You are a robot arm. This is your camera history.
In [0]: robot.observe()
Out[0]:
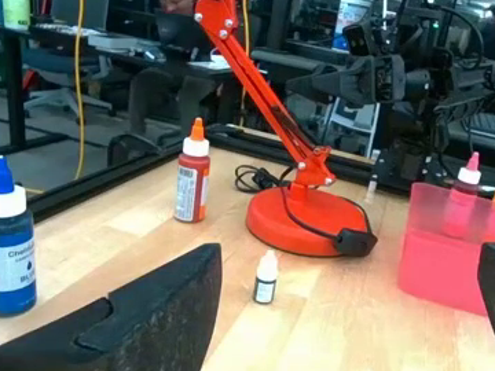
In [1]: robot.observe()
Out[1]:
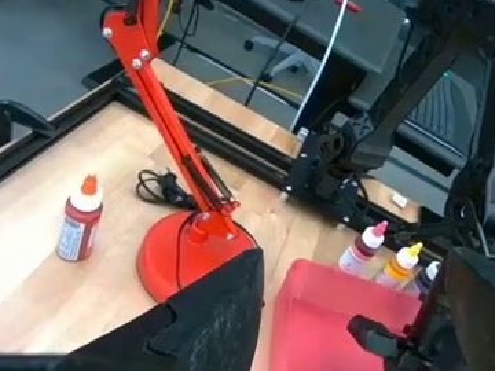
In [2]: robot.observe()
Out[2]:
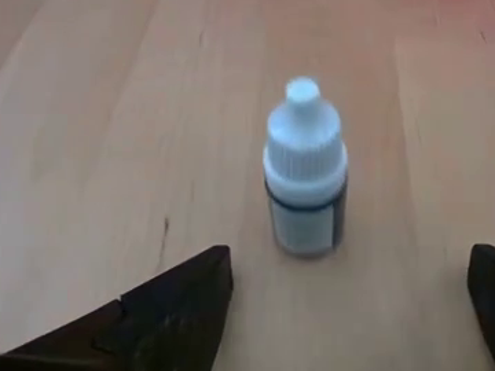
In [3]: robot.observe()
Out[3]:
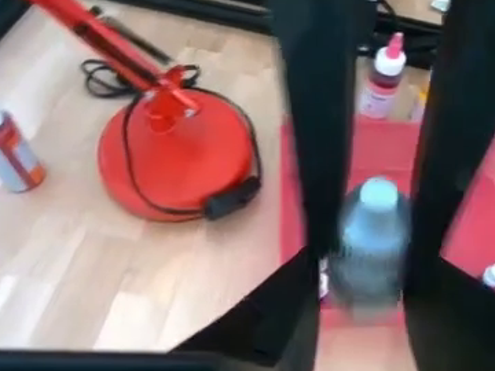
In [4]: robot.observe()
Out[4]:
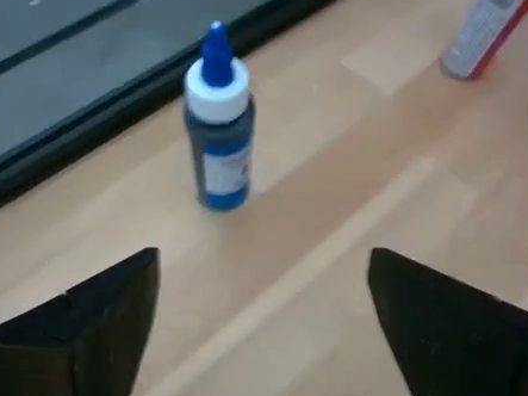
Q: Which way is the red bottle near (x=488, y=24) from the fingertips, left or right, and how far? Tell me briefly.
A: 16.1 cm right, roughly.
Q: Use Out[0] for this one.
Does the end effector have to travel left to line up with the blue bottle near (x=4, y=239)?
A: yes
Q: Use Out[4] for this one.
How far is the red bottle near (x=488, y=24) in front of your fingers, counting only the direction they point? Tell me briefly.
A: 17.5 cm along the approach axis.
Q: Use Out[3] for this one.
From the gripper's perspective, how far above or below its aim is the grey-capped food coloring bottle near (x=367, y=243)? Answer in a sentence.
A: Nudge it 1.7 cm up.
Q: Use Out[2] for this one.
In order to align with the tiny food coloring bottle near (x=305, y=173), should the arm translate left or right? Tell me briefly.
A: Easy: left.
